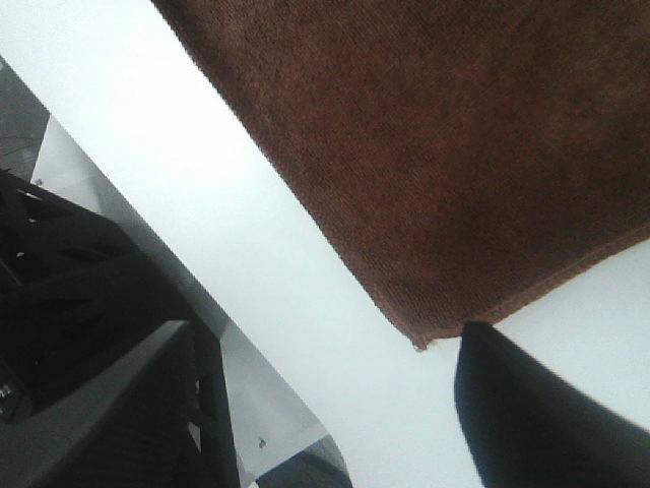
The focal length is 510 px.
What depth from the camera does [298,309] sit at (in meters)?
0.17

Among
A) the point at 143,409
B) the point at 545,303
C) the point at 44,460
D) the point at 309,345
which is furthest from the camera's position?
the point at 309,345

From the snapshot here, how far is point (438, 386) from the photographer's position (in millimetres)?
152

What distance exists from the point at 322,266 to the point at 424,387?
0.05 metres

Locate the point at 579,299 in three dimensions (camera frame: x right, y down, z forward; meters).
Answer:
(0.063, 0.018, 0.127)

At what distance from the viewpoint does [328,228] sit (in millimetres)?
145

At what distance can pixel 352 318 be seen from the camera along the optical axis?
15.8 cm

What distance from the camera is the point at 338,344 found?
163mm

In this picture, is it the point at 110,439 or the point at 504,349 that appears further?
the point at 504,349

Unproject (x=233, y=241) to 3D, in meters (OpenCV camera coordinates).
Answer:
(-0.030, 0.005, 0.167)

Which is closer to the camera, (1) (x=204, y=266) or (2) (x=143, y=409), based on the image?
(2) (x=143, y=409)

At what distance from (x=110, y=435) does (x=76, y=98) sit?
5.29 inches

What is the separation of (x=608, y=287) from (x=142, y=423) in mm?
107

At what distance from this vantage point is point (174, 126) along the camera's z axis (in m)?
0.16

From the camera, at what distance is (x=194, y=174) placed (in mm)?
164

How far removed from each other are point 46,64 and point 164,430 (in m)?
0.14

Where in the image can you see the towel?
(437,142)

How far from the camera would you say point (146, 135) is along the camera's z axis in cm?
16.7
